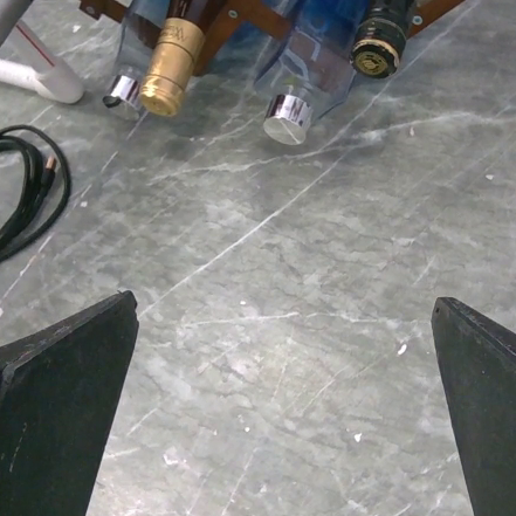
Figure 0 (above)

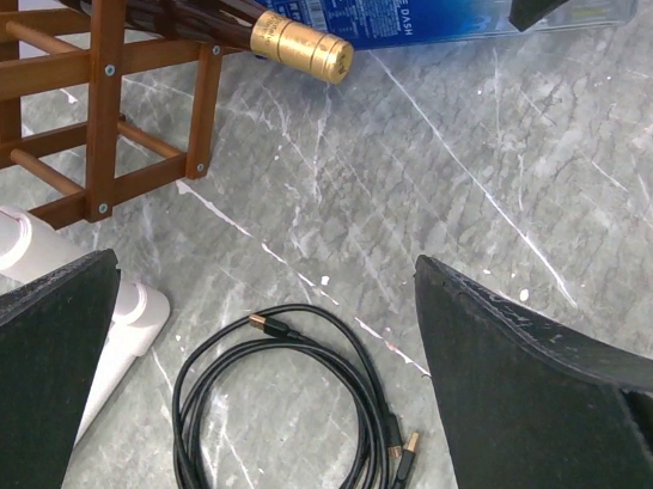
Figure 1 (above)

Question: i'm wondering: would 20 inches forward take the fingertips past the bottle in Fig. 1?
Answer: Yep

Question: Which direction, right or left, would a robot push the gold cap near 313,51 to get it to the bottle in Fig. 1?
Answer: left

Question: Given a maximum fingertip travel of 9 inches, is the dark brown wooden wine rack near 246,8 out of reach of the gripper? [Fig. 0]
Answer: Yep

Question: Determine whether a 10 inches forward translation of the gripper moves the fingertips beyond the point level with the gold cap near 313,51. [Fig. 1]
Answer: Yep

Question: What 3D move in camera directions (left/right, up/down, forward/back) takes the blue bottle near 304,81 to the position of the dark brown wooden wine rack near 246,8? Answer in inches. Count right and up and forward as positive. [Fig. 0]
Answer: [-1.9, +2.9, +1.8]

